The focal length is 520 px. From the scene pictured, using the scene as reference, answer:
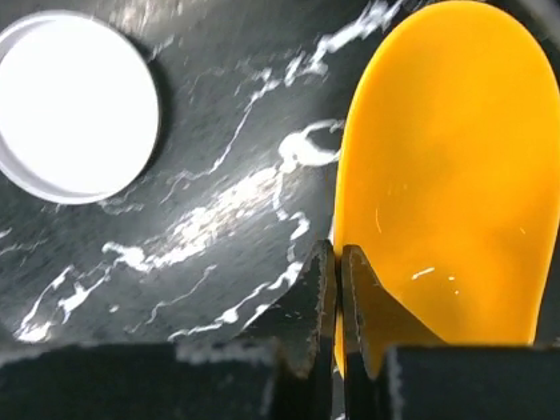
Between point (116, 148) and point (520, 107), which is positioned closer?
point (520, 107)

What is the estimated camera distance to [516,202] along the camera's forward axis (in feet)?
0.47

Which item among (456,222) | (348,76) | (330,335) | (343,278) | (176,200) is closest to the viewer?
(330,335)

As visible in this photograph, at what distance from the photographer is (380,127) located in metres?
0.13

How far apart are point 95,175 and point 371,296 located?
0.20m

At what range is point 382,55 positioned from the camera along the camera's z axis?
0.11 meters

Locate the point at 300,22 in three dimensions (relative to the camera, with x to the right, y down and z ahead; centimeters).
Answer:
(1.0, -8.7, 23.7)

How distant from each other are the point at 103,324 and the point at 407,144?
207 millimetres

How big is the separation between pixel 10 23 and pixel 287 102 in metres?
0.14

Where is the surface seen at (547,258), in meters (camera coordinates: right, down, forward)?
(0.076, 0.014, 0.140)

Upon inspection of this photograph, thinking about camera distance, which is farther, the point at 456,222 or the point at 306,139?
the point at 306,139

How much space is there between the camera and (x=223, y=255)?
26.7 cm

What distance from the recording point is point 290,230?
0.851 feet

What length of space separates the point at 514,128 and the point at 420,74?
0.03 meters

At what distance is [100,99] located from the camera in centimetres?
25.3

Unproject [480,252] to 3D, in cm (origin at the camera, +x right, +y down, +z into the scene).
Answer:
(6.1, 1.3, 15.3)

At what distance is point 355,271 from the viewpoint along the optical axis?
0.388 feet

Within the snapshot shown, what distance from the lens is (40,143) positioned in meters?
0.26

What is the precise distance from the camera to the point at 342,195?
5.04 inches

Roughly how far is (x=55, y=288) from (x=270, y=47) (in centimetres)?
16.4

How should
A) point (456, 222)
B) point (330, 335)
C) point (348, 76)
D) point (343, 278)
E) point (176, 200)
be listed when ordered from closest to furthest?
point (330, 335) → point (343, 278) → point (456, 222) → point (348, 76) → point (176, 200)

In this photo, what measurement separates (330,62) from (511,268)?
0.13 meters

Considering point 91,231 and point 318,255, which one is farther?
point 91,231
